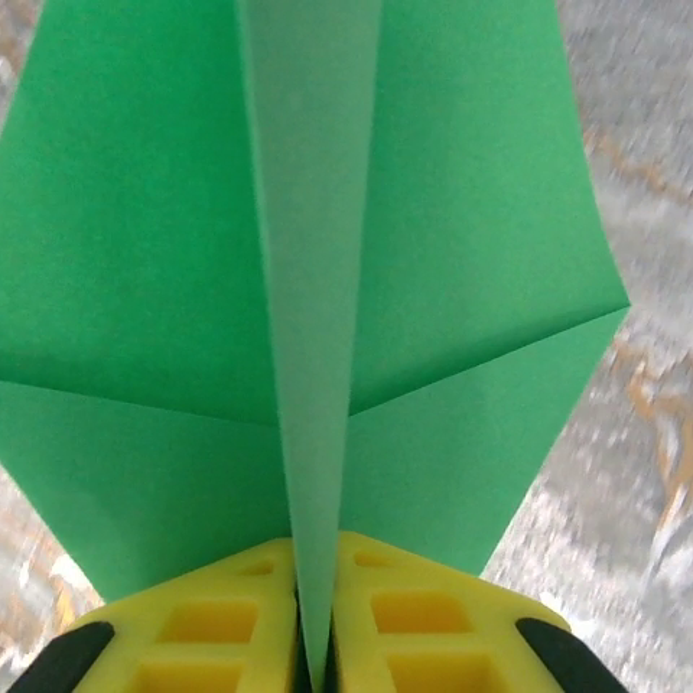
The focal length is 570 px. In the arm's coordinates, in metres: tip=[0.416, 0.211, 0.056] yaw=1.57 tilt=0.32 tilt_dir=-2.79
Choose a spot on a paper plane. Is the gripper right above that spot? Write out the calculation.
Paper plane: at (133, 289)
Going straight down, the gripper lands at: (332, 471)
Gap right in the image ≈ -0.024 m
Gap up in the image ≈ 0.046 m
Image right, in the arm's axes = (cos(yaw), sin(yaw)) = (cos(1.57), sin(1.57)) = (0.001, 1.000)
Image up, in the arm's axes = (-sin(yaw), cos(yaw)) = (-1.000, 0.001)
Move = gap right × image right + gap up × image up = -0.024 × (0.001, 1.000) + 0.046 × (-1.000, 0.001) = (-0.046, -0.024) m
Target = tip + move = (0.416, 0.211) + (-0.046, -0.024) = (0.370, 0.187) m
Length of the move = √((-0.046)² + (-0.024)²) = 0.052 m
Lined up (within 0.02 m)? 0.052 ≥ 0.02, so no
